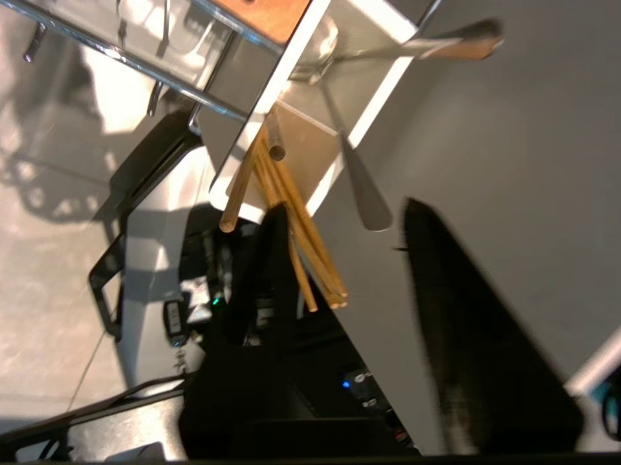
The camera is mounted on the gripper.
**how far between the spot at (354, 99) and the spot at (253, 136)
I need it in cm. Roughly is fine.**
approximately 8 cm

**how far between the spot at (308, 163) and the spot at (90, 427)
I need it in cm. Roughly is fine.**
approximately 34 cm

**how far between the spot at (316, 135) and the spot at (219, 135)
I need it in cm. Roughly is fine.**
approximately 9 cm

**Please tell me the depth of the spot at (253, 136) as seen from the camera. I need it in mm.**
approximately 270 mm

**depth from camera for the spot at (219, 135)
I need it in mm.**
approximately 348 mm

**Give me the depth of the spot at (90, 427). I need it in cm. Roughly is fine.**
approximately 41 cm

